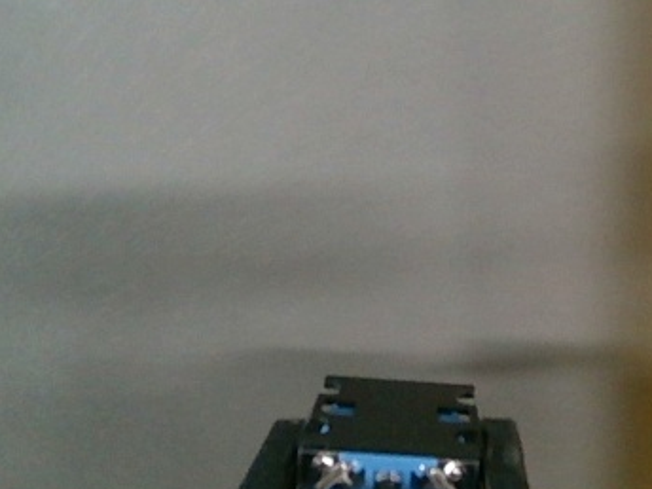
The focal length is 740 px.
> distance from camera to the point at (177, 181)? Tell me briefly.
Its depth is about 0.204 m.
> Distance of the point at (622, 177) from the lens? Tell me briefly.
Roughly 0.183 m from the viewpoint.
> How far is the point at (91, 122) from me, looking through this camera? Tell me briefly.
Close to 0.202 m.
